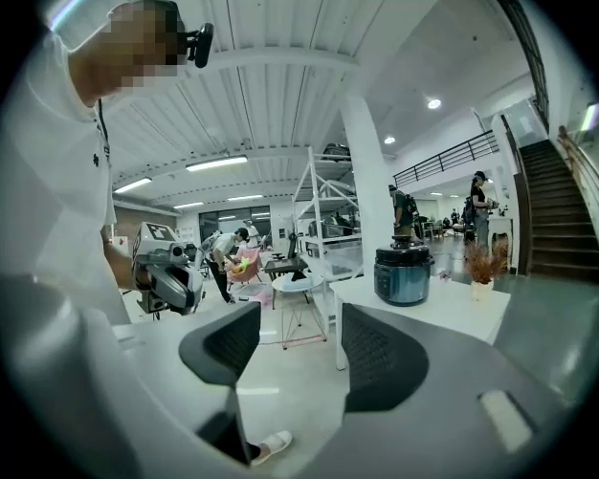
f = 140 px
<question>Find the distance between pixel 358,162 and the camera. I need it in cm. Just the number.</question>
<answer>131.2</answer>
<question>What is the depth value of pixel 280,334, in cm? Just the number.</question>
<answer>152.4</answer>
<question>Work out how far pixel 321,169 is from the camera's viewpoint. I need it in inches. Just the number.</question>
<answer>65.5</answer>
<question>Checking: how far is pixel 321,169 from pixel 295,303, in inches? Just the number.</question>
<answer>79.4</answer>
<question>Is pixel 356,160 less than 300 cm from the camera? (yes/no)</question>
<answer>Yes.</answer>
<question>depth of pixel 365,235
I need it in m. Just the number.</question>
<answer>1.391</answer>
